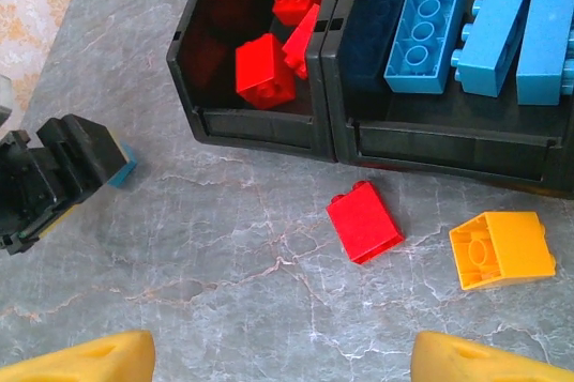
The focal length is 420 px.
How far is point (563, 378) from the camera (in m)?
0.069
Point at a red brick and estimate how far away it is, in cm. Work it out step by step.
Position in the image: (364, 222)
Edges: (345, 194), (380, 254)
Apparent size = sqrt((380 - 345)**2 + (254 - 194)**2) = 69 px
Physical size ~ 4.1 cm
Distance from the camera = focal length * physical size / apparent size = 420 * 4.1 / 69 = 25.0 cm
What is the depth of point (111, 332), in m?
0.346
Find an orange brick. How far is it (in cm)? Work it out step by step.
Position in the image: (501, 249)
Edges: (496, 212), (507, 281)
Apparent size = sqrt((507 - 496)**2 + (281 - 212)**2) = 70 px
Physical size ~ 3.2 cm
Distance from the camera = focal length * physical size / apparent size = 420 * 3.2 / 70 = 19.2 cm
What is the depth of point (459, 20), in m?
0.245
